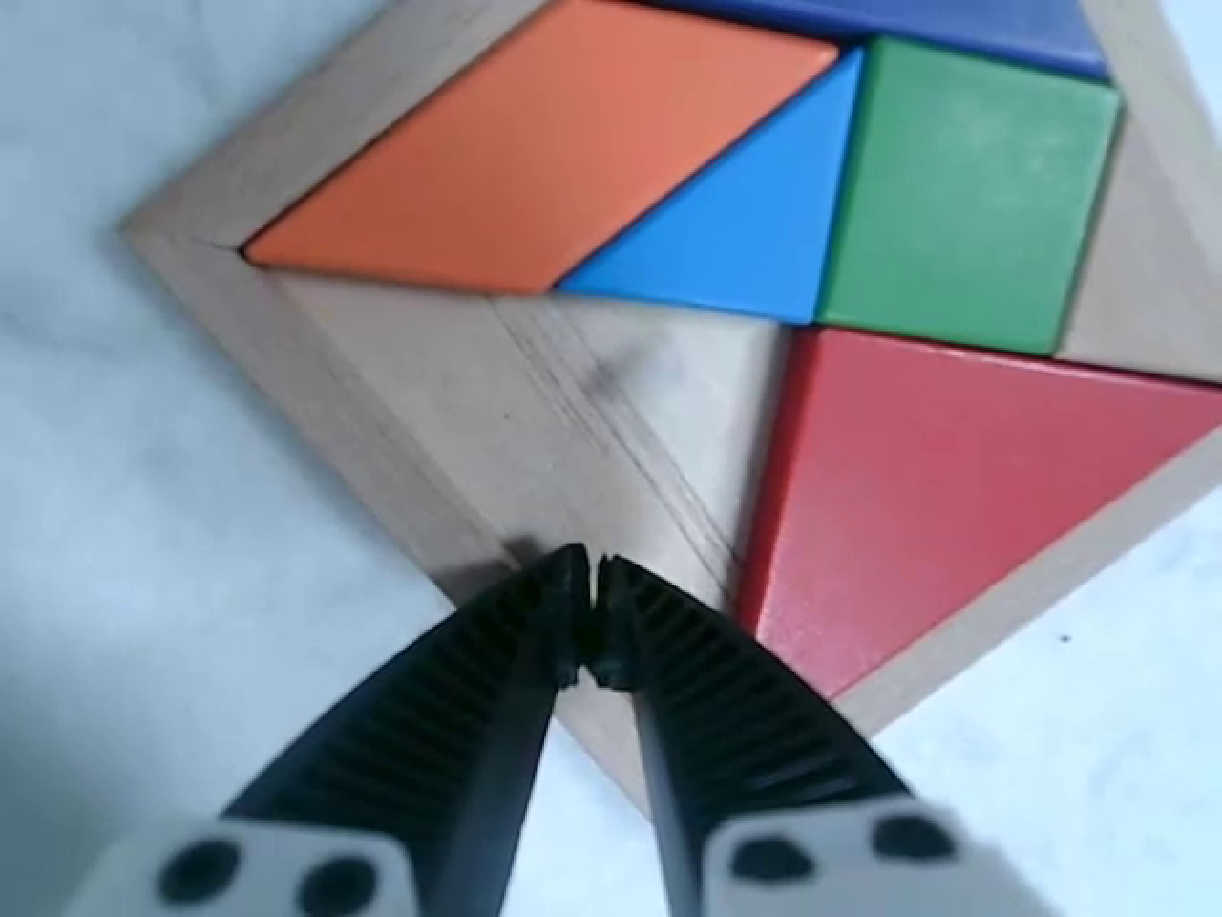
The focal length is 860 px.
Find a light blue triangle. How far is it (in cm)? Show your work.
Position in the image: (736, 239)
Edge pixels: (707, 166), (814, 303)
Span in pixels = √((814 - 707)² + (303 - 166)²) = 174 px
Physical span ≈ 2.4 cm
Distance from the camera = focal length · physical span / span in pixels = 860 · 2.4 / 174 = 11.9 cm
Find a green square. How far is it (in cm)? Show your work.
Position in the image: (978, 157)
Edge pixels: (942, 339), (997, 63)
Span in pixels = √((997 - 942)² + (339 - 63)²) = 281 px
Physical span ≈ 3.7 cm
Distance from the camera = focal length · physical span / span in pixels = 860 · 3.7 / 281 = 11.3 cm
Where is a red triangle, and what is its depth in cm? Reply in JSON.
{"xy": [930, 467], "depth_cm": 13.1}
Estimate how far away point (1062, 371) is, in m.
0.13
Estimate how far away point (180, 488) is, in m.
0.12
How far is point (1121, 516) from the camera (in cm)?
14.0
